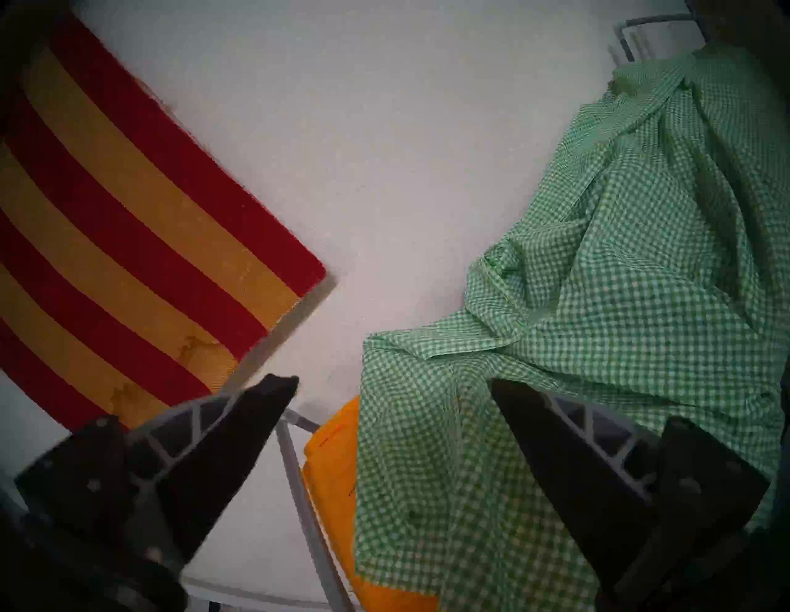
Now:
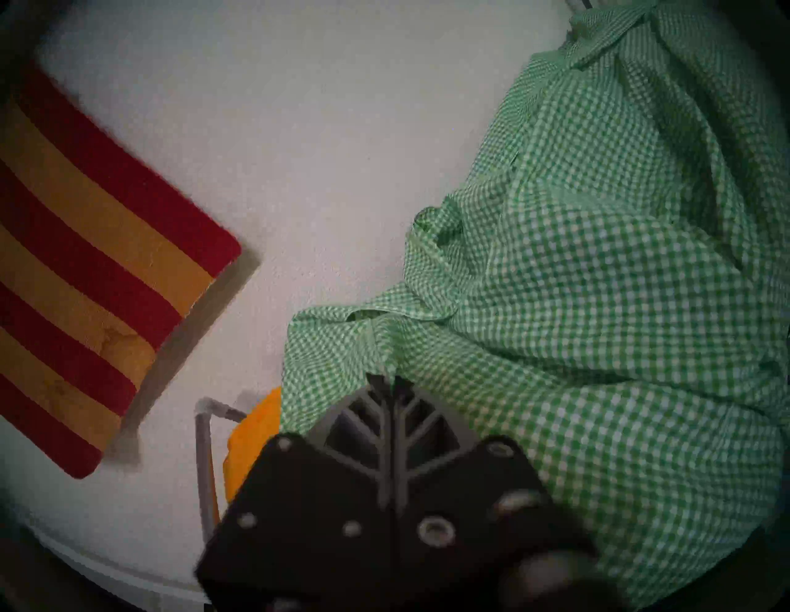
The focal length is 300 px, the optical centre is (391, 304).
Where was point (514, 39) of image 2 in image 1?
[563, 88]
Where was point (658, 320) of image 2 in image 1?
[691, 359]
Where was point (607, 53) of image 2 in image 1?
[652, 117]
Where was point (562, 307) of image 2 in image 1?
[619, 344]
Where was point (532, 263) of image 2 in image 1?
[599, 308]
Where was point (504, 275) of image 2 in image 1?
[574, 315]
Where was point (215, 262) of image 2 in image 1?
[301, 282]
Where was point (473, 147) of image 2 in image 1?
[523, 188]
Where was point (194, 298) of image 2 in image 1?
[280, 314]
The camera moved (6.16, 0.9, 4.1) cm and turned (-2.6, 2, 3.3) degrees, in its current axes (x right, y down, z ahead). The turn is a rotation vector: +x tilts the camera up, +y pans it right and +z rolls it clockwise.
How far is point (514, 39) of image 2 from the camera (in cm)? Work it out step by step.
Match in image 1: (563, 88)
Lens distortion: too large to triangulate
Depth by eye ~ 37.7 cm
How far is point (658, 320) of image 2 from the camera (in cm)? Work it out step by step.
Match in image 1: (691, 359)
Lens distortion: too large to triangulate
Depth by eye ~ 11.4 cm
